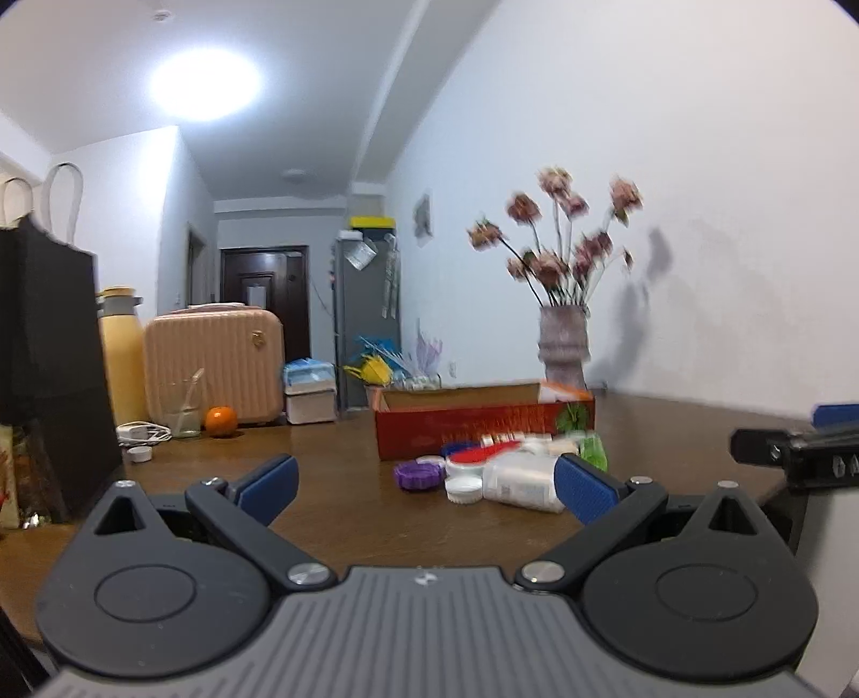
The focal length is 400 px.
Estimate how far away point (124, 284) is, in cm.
234.4
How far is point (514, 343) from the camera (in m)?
1.676
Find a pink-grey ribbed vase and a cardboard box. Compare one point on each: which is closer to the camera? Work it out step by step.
Pink-grey ribbed vase: pixel (562, 342), depth ≈ 95.6 cm
Cardboard box: pixel (416, 422), depth ≈ 54.5 cm
Depths: 54.5 < 95.6
Closer to the camera: cardboard box
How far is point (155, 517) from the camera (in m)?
0.067
